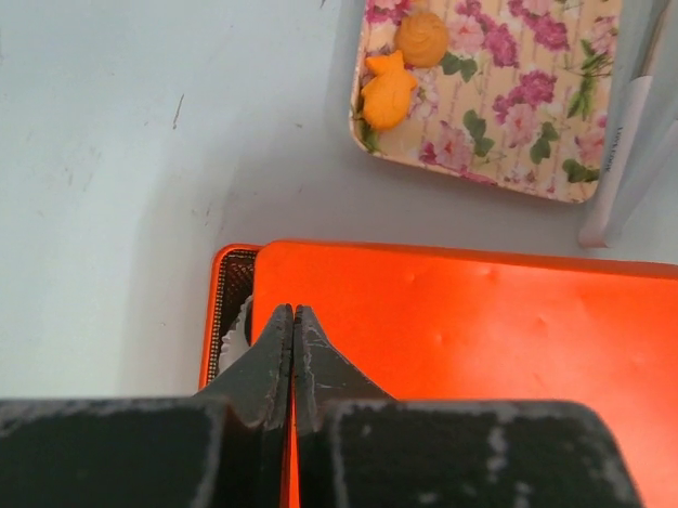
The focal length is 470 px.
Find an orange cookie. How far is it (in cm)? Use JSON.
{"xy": [422, 35], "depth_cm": 33.8}
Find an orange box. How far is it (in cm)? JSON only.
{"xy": [620, 336], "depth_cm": 20.8}
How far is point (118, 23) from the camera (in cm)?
30.9
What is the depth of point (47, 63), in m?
0.298
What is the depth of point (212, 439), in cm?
3.4
